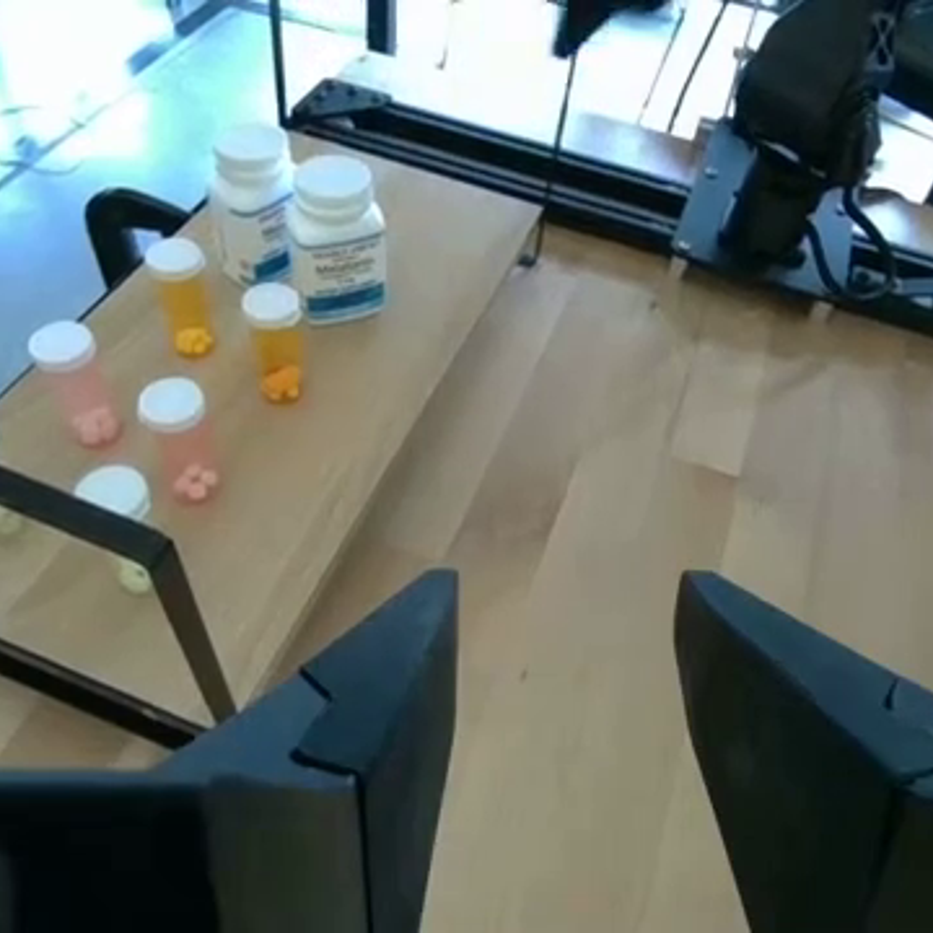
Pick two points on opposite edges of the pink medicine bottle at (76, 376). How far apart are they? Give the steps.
True size ≈ 6.5 cm
Endpoints: (50, 323), (109, 442)
Size in the image = √((109 − 50)² + (442 − 323)²) = 133 px
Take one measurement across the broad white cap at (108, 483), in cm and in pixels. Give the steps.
True size ≈ 2.6 cm
Endpoints: (86, 474), (148, 500)
Size in the image = √((148 − 86)² + (500 − 474)²) = 67 px
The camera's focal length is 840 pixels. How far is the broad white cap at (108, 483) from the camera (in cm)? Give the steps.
Distance = focal length × true size ÷ size in the image = 840 × 2.6 ÷ 67 = 32.6 cm
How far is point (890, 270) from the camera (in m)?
0.60
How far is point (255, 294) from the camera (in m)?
0.40
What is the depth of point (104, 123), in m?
2.03
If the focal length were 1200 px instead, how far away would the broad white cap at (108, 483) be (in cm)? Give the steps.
Distance = focal length × true size ÷ size in the image = 1200 × 2.6 ÷ 67 = 46.6 cm
